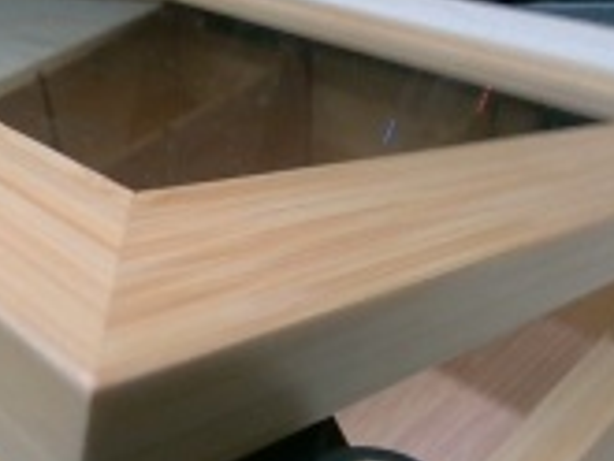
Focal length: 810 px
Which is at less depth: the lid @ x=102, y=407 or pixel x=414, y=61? lid @ x=102, y=407
